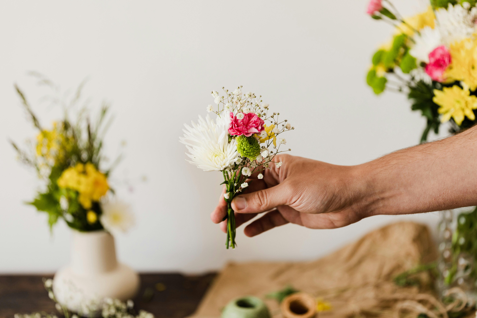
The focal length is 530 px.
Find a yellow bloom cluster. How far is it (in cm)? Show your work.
Location: (85, 183)
Edge pixels: (63, 171), (105, 193)
Size in the image = √((105 - 63)² + (193 - 171)²) = 47 px
True size ≈ 7.9 cm
Depth = focal length · true size / size in the image = 530 · 7.9 / 47 = 89.1 cm
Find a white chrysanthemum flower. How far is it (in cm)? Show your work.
Location: (210, 144)
Edge pixels: (192, 121), (226, 167)
Size in the image = √((226 - 192)² + (167 - 121)²) = 57 px
True size ≈ 6.1 cm
Depth = focal length · true size / size in the image = 530 · 6.1 / 57 = 56.7 cm
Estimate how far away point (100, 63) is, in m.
1.02
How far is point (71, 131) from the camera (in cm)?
92.4
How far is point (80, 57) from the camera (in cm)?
102.1
